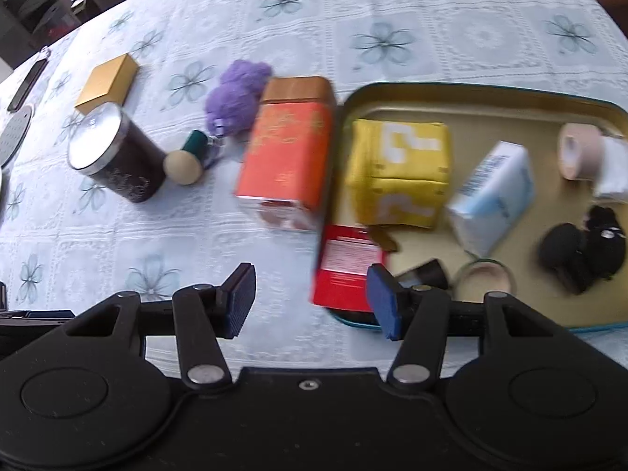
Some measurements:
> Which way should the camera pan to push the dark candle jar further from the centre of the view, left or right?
Right
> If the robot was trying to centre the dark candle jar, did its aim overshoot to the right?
Yes
